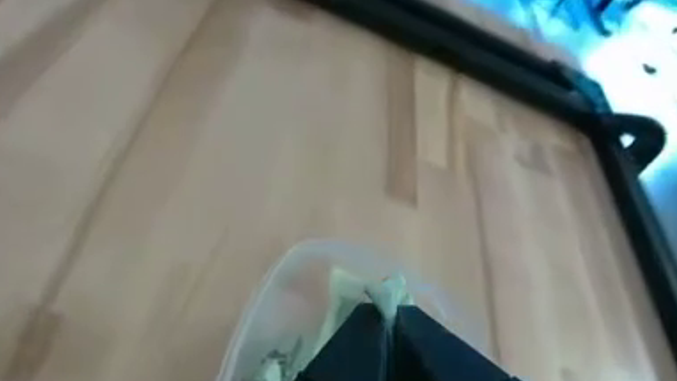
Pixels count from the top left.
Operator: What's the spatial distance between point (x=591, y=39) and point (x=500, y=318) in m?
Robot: around 3.850 m
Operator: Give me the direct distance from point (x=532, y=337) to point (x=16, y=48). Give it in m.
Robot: around 0.317 m
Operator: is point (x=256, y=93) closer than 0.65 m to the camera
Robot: yes
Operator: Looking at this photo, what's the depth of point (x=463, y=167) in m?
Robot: around 0.410 m
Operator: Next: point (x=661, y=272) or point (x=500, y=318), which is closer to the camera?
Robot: point (x=500, y=318)
